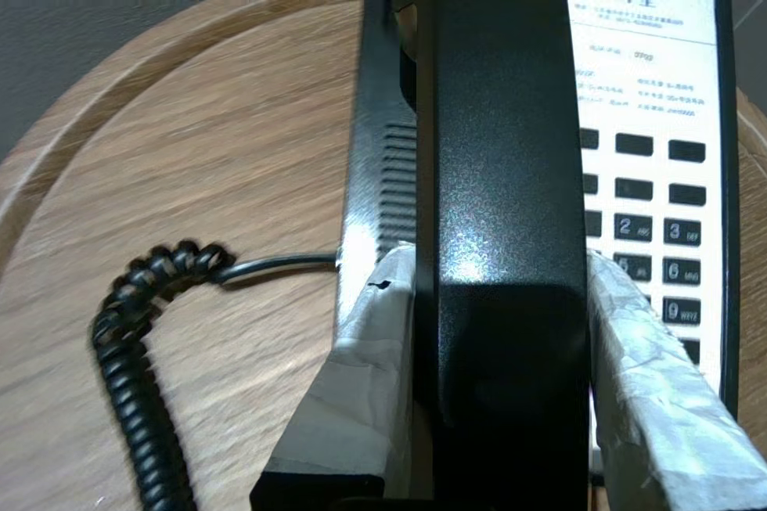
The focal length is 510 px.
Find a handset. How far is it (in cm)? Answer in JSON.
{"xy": [495, 157], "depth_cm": 10.0}
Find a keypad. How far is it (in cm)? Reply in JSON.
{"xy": [657, 226], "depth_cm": 19.8}
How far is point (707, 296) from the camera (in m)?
0.198
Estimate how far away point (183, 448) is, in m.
0.198
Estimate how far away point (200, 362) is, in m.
0.207
